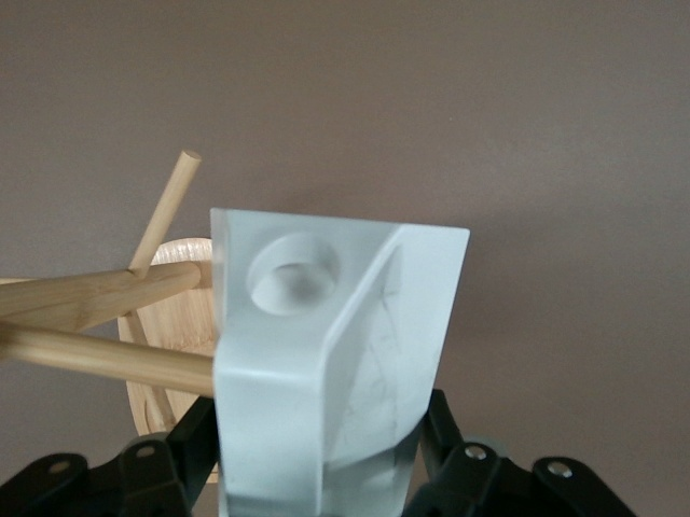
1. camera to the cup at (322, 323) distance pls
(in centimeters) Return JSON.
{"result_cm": 10.5}
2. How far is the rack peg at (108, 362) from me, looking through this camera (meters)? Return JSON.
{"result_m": 0.112}
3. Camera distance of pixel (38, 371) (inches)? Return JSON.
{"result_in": 14.1}
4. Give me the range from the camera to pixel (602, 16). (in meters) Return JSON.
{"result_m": 0.402}
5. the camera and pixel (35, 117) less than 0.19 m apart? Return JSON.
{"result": false}
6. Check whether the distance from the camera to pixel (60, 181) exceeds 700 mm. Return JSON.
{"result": false}
